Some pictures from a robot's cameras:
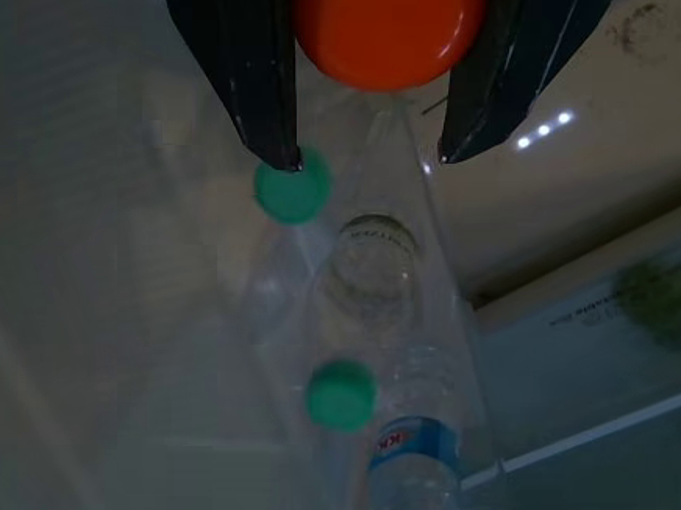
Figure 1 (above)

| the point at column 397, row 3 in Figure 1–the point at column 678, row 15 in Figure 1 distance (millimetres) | 294 |
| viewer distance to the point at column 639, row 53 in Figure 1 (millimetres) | 315 |
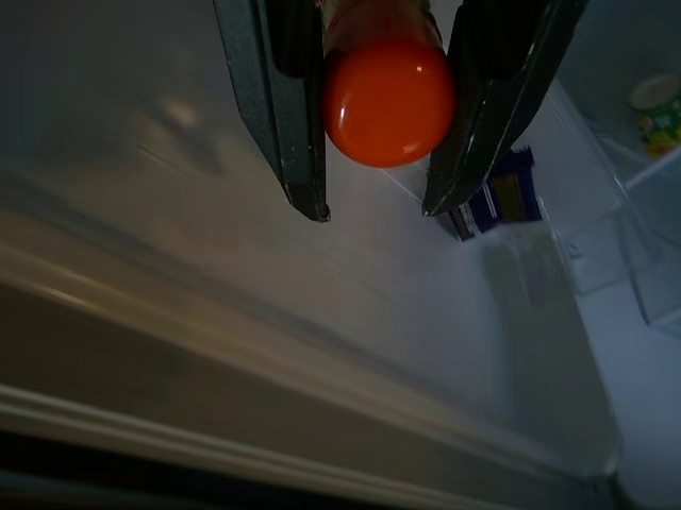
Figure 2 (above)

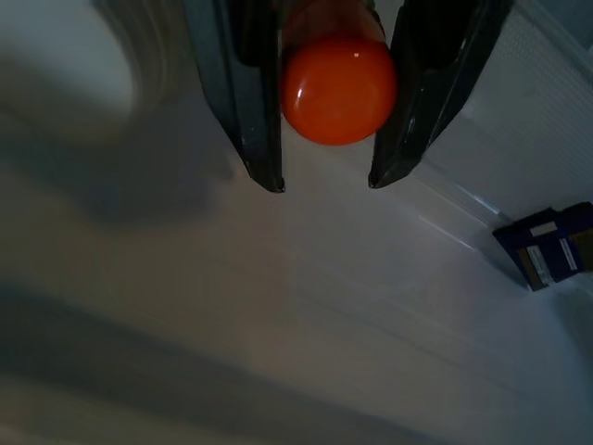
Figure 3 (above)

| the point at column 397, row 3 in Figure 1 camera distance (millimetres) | 73 |
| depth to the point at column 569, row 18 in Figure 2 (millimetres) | 62 |
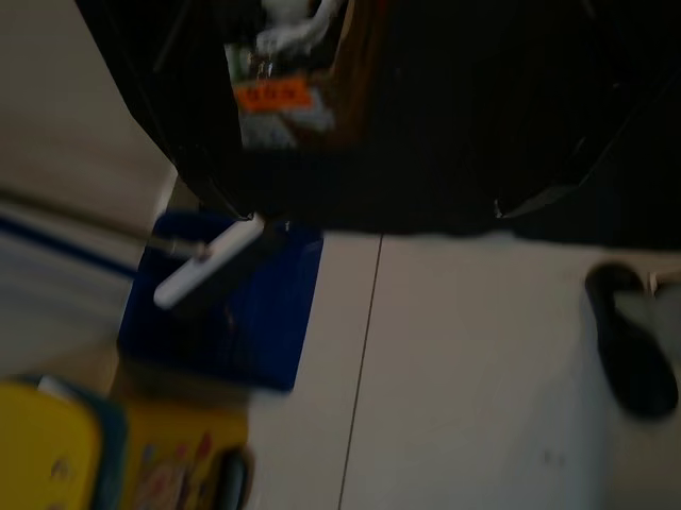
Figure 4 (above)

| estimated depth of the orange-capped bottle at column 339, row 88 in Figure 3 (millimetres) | 74 |
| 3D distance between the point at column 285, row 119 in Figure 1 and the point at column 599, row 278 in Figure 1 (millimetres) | 289 |
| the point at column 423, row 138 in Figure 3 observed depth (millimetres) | 79 |
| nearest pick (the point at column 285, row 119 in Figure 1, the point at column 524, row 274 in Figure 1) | point at column 285, row 119 in Figure 1 |
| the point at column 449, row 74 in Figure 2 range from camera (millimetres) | 77 |
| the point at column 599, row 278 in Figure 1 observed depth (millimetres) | 334 |
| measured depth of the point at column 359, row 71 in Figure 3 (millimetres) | 73 |
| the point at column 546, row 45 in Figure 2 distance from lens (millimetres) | 64 |
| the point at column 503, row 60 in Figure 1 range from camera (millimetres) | 76 |
